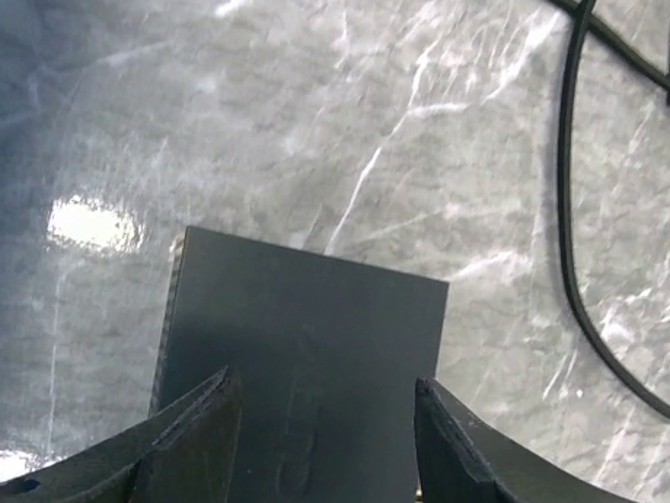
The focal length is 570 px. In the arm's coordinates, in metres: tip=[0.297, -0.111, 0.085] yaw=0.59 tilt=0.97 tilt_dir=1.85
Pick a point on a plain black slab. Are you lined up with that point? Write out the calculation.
Plain black slab: pixel (329, 338)
Spot straight below the gripper: (274, 375)
Offset right in the picture ≈ 0.019 m
Offset up in the picture ≈ 0.012 m
Picture right, in the arm's axes = (cos(yaw), sin(yaw)) = (cos(0.59), sin(0.59)) = (0.831, 0.556)
Picture up, in the arm's axes = (-sin(yaw), cos(yaw)) = (-0.556, 0.831)
Move = offset right × picture right + offset up × picture up = 0.019 × (0.831, 0.556) + 0.012 × (-0.556, 0.831) = (0.009, 0.021) m
New position = tip + move = (0.297, -0.111) + (0.009, 0.021) = (0.306, -0.090) m
Length of the move = √(0.009² + 0.021²) = 0.023 m
Lined up (within 0.02 m)? 0.023 ≥ 0.02, so no
